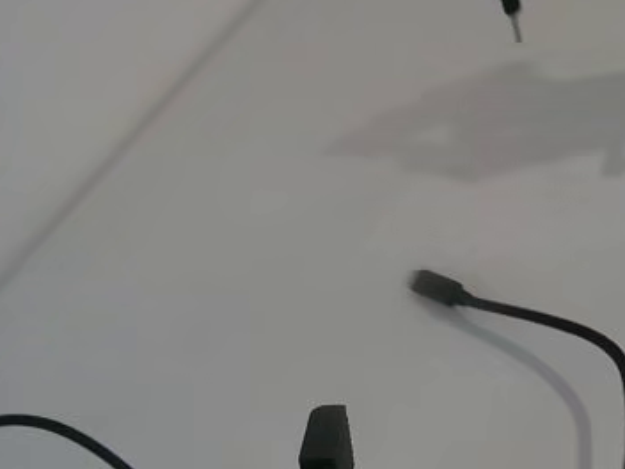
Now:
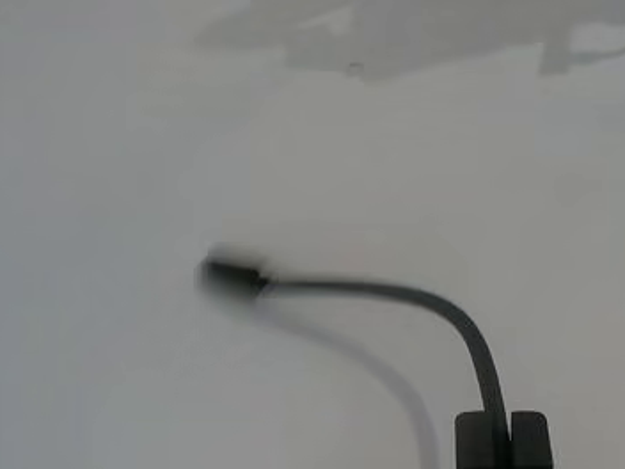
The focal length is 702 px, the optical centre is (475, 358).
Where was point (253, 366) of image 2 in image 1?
[372, 411]
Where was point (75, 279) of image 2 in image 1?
[229, 344]
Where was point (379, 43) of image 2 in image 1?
[466, 155]
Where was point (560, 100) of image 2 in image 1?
[615, 199]
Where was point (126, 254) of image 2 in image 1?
[269, 324]
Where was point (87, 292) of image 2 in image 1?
[239, 353]
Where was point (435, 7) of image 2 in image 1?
[512, 126]
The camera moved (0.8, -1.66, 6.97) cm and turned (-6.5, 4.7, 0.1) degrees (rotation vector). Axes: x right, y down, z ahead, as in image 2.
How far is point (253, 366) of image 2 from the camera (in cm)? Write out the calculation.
Match in image 1: (372, 411)
Lens distortion: small
Without the rotation = (372, 411) rotated by (6.5, -4.7, -0.1) degrees = (313, 332)
Shift in x = 313 - 253 = 60 px
Pixels from centre = 313 - 475 = -162 px
Depth = (focal length · move right - pixels from centre · move ahead) / shift = (702 · 0.8 - (-162) · 6.97) / 60 = (561.6 - (-1129.14)) / 60 = 1690.74 / 60 = 28.2 cm
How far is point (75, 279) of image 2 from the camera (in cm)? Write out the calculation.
Match in image 1: (229, 344)
Lens distortion: small
Without the rotation = (229, 344) rotated by (6.5, -4.7, -0.1) degrees = (160, 262)
Shift in x = 160 - 75 = 85 px
Pixels from centre = 160 - 475 = -315 px
Depth = (focal length · move right - pixels from centre · move ahead) / shift = (702 · 0.8 - (-315) · 6.97) / 85 = (561.6 - (-2195.55)) / 85 = 2757.15 / 85 = 32.4 cm
